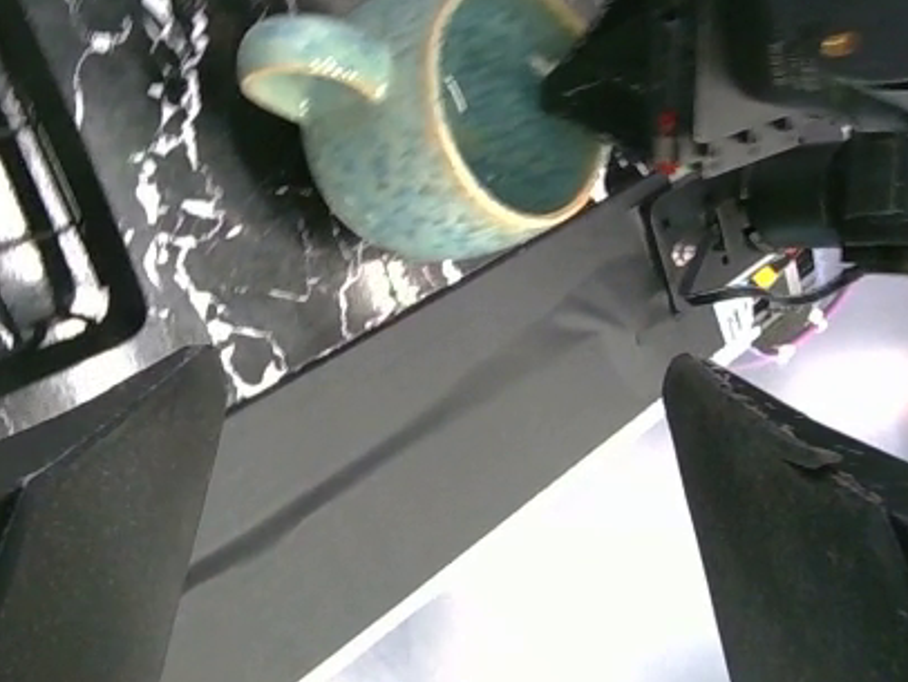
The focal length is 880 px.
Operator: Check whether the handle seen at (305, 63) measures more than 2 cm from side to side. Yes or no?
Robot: Yes.
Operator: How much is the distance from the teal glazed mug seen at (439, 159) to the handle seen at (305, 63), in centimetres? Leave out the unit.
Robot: 5.2
